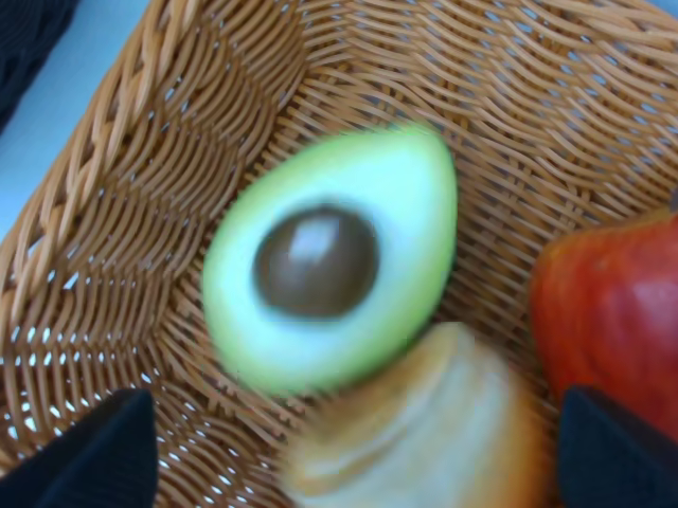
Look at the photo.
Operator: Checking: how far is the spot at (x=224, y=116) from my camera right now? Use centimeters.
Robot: 20.0 cm
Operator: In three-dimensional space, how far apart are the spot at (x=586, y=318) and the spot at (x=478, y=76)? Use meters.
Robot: 0.090 m
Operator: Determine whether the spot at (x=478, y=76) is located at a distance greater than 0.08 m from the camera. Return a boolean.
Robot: true
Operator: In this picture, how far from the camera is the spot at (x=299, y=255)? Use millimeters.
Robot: 168 mm
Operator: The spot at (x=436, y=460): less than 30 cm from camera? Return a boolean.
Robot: true
